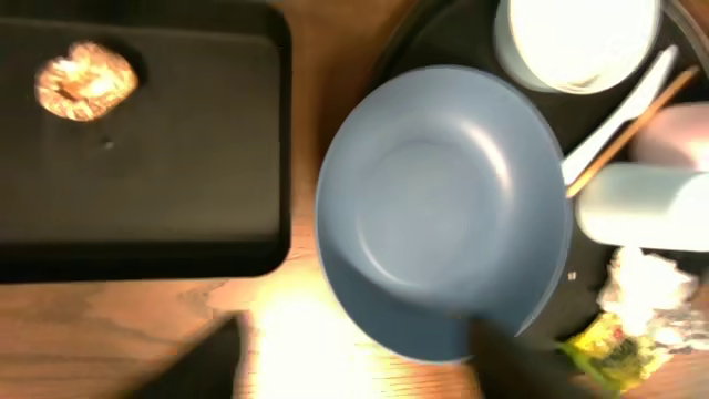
**Where is the wooden stick near x=688, y=75 left-right relative to the gripper fingers, and how far? No need to be exact. Tell me briefly.**
About 304 millimetres to the right.

**How far should the fingers shift up or down, in the wrist frame, to be in line with the wooden stick near x=688, y=75? No need to be exact. Tell me briefly.**
Looks like 31 millimetres up.

